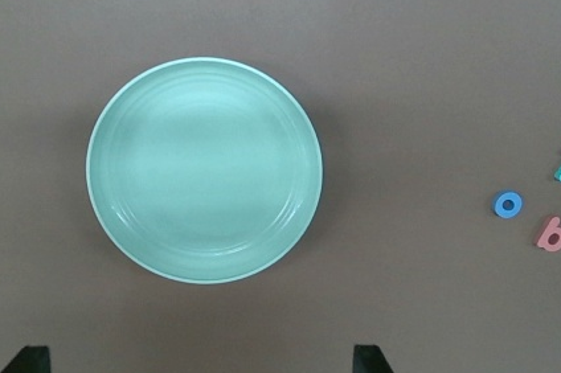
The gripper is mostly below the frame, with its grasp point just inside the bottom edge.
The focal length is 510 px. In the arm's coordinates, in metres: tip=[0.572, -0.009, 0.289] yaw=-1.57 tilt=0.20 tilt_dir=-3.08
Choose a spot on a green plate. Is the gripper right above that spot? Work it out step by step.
Green plate: pixel (207, 163)
Where the gripper would land: (219, 140)
Error right in the image ≈ -0.012 m
Error up in the image ≈ -0.020 m
Image right, in the arm's axes = (cos(yaw), sin(yaw)) = (cos(-1.57), sin(-1.57)) = (0.001, -1.000)
Image up, in the arm's axes = (-sin(yaw), cos(yaw)) = (1.000, 0.001)
Move = error right × image right + error up × image up = -0.012 × (0.001, -1.000) + (-0.020) × (1.000, 0.001) = (-0.020, 0.012) m
Goal = tip + move = (0.572, -0.009) + (-0.020, 0.012) = (0.552, 0.003) m
Length of the move = √((-0.020)² + 0.012²) = 0.023 m
Lined up (within 0.02 m)? 0.023 ≥ 0.02, so no
